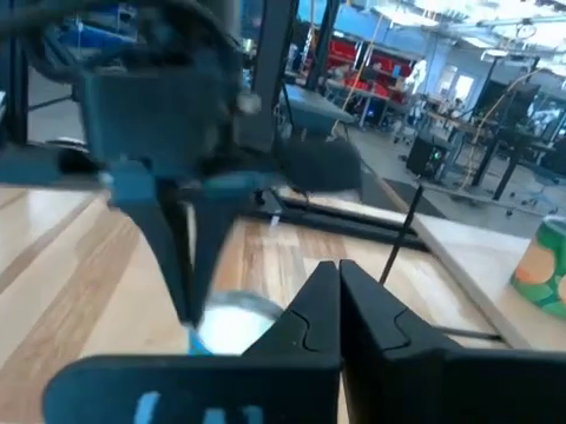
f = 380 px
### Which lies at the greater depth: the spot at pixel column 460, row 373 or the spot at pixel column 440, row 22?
spot at pixel column 440, row 22

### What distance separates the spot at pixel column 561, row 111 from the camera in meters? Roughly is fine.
4.03

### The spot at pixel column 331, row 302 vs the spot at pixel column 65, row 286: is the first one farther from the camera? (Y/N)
N.

